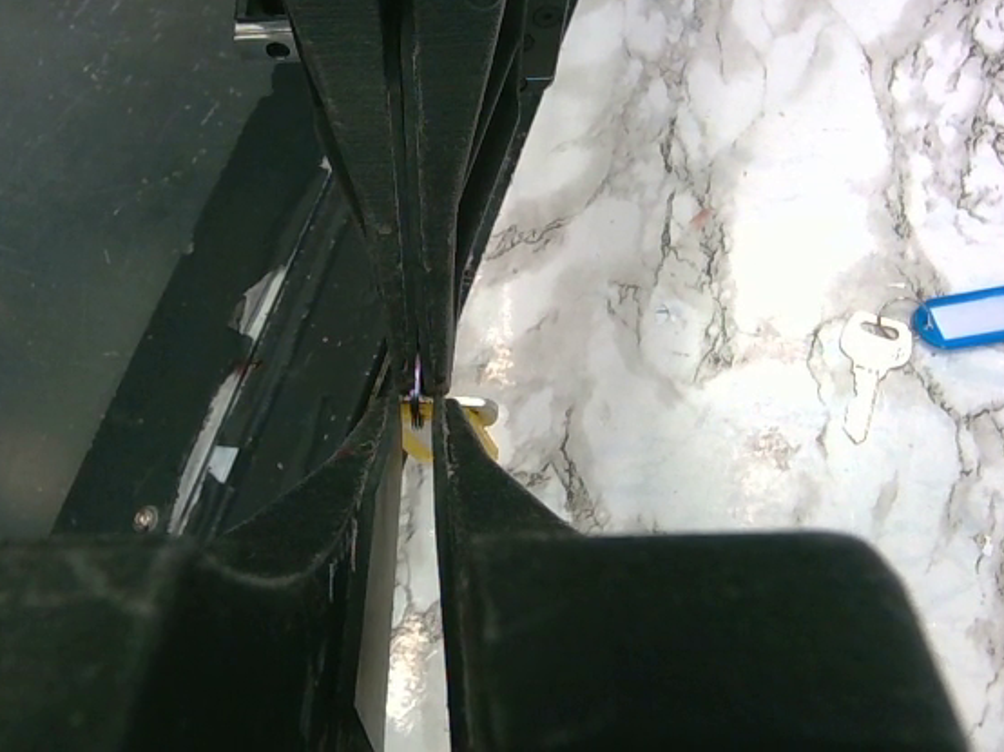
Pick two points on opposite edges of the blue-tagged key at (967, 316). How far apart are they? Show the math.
True size ≈ 2.1 cm
Edges: (964, 294), (972, 344)
Size in pixels = √((972 − 964)² + (344 − 294)²) = 51 px
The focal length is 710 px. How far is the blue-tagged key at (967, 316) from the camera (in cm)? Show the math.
Distance from the camera = focal length × true size / size in pixels = 710 × 2.1 / 51 = 29.2 cm
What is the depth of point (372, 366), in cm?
33.0
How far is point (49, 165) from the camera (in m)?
0.416
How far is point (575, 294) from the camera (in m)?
0.319
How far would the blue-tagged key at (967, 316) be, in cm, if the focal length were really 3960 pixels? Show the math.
Distance from the camera = focal length × true size / size in pixels = 3960 × 2.1 / 51 = 163.1 cm
